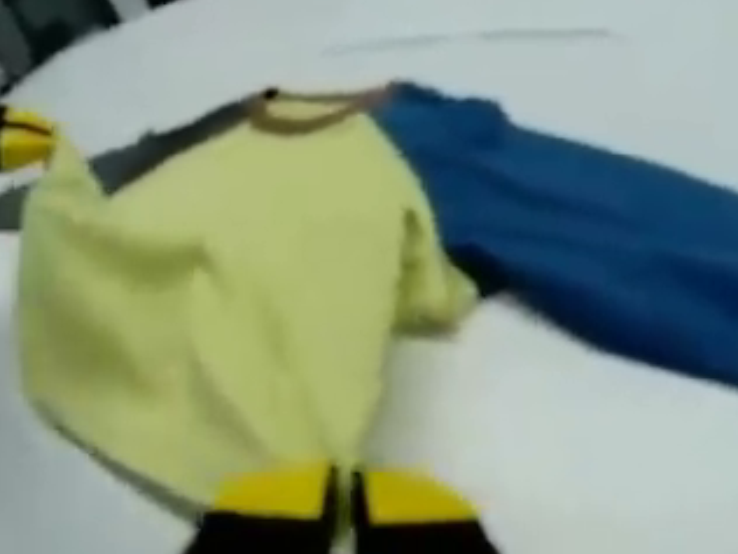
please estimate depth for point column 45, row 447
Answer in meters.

0.223 m.

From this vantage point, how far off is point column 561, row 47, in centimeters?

35.4 cm.

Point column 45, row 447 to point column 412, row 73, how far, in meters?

0.388 m.

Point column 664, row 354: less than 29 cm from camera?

Yes.

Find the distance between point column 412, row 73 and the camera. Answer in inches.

15.4 in.

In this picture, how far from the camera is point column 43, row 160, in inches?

11.1 in.

